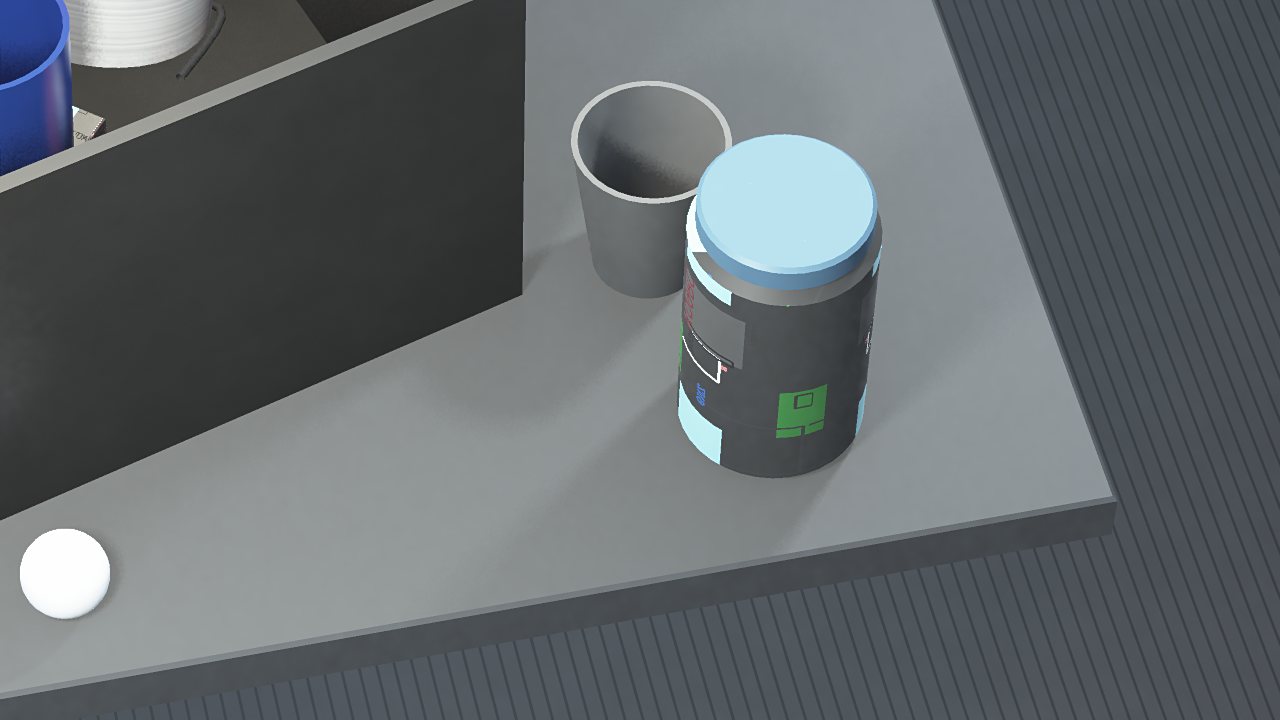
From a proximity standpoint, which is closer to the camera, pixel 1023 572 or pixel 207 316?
pixel 207 316

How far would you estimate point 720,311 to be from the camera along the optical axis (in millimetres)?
2054

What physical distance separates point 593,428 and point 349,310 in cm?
12.5

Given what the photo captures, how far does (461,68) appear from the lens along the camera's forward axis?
2052 millimetres

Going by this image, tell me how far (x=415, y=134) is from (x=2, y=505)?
0.253 metres

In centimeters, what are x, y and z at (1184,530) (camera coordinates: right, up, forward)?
(36.8, -11.5, 315.9)

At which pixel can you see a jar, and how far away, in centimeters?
(778,306), 203.6 centimeters

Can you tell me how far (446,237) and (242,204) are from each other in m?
0.130

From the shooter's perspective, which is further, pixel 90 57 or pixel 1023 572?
pixel 1023 572

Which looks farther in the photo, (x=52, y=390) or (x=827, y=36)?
(x=827, y=36)

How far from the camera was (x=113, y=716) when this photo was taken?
9.986 ft

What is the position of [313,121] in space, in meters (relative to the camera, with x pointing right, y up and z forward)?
(-0.141, 0.103, 2.024)

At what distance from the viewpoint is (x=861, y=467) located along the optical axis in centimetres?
214.7

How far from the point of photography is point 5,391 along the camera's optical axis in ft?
6.720

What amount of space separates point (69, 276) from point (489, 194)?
0.217 metres

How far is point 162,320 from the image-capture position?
2071mm

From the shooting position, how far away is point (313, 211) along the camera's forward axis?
6.795 ft

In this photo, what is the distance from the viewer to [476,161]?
6.916 ft
